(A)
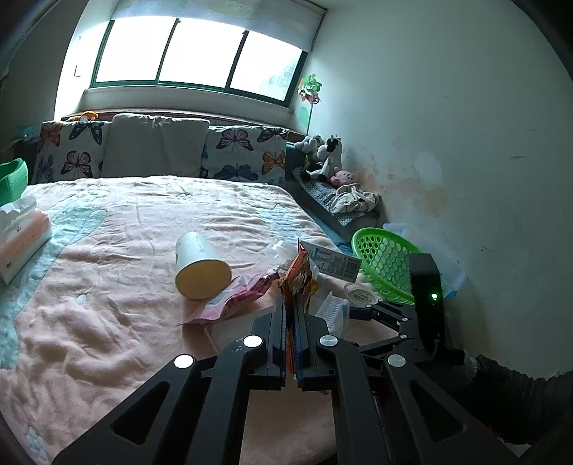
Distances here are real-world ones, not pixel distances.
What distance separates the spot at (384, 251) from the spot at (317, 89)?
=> 135.9cm
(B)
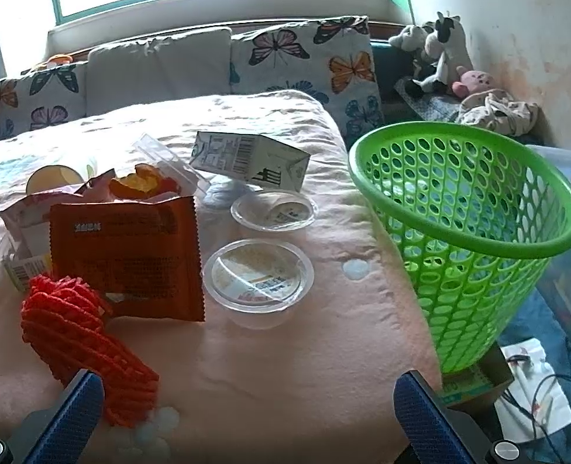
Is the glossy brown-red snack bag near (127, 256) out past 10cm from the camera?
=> yes
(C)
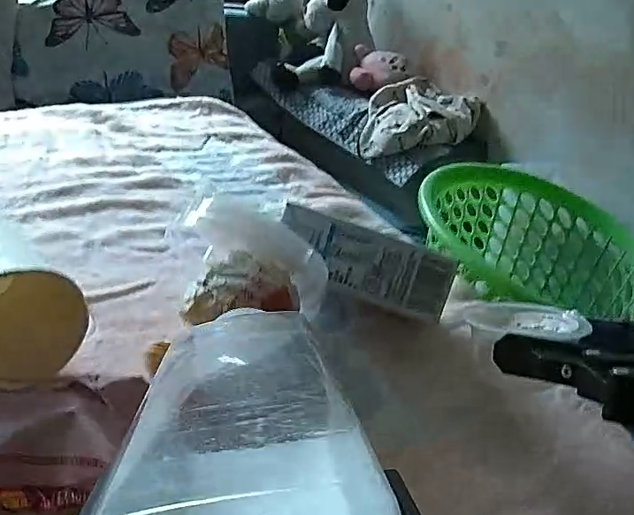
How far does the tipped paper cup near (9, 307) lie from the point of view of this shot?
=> 20.9cm
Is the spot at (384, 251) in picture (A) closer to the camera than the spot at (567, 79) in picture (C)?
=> yes
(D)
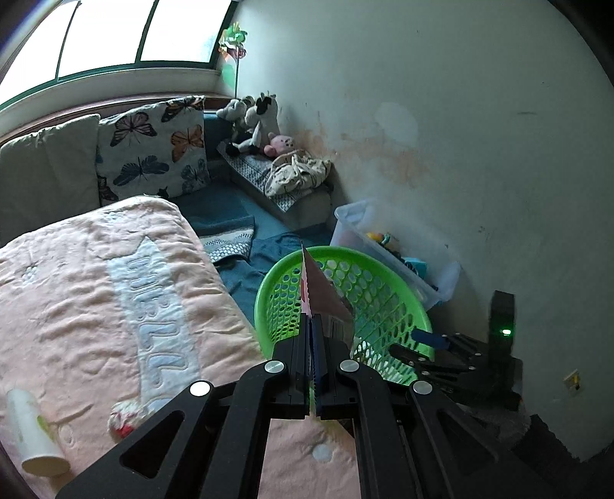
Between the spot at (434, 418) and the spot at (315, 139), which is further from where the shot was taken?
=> the spot at (315, 139)
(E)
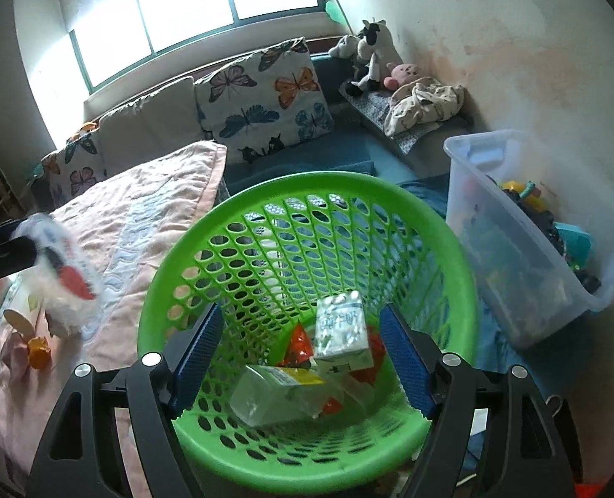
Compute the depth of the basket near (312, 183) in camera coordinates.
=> 25.8cm
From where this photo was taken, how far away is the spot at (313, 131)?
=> 107.8cm
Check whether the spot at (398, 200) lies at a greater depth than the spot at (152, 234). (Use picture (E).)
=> no
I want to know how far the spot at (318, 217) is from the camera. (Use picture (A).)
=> 140.5cm
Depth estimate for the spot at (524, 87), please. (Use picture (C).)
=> 115.3cm
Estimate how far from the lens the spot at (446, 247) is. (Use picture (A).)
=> 89.9cm
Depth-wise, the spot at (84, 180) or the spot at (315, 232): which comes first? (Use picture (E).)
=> the spot at (315, 232)
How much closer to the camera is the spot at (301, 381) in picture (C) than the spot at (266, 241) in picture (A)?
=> 30.8cm
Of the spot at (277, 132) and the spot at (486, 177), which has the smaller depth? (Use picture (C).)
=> the spot at (486, 177)
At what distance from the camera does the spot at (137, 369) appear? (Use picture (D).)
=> 19.4cm
